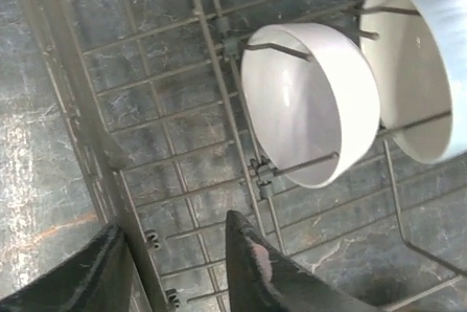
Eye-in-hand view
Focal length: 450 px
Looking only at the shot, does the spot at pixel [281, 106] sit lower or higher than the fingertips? higher
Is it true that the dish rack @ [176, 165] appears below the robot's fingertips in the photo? no
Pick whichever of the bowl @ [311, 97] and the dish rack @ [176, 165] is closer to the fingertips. bowl
